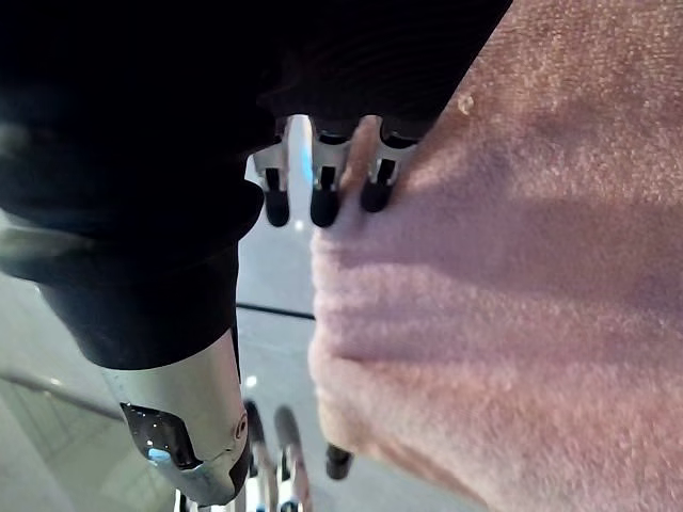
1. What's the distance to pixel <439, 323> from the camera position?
About 17.4 centimeters.
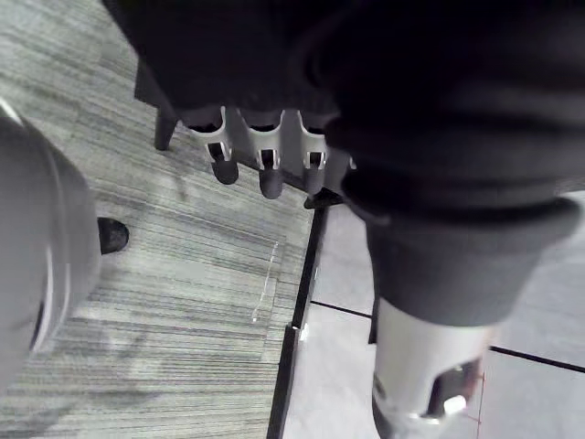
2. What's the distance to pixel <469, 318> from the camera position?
About 8.2 centimeters.
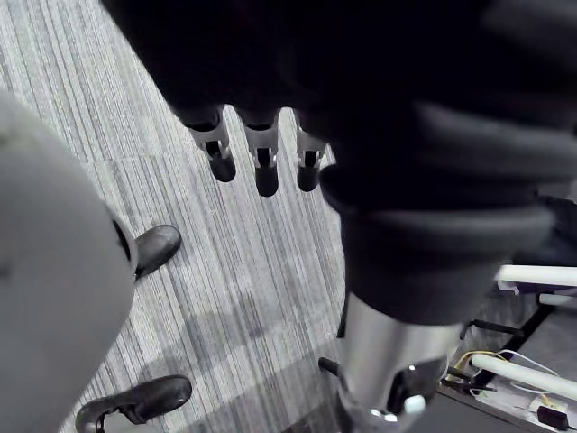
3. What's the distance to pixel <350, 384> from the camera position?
About 11.7 centimeters.
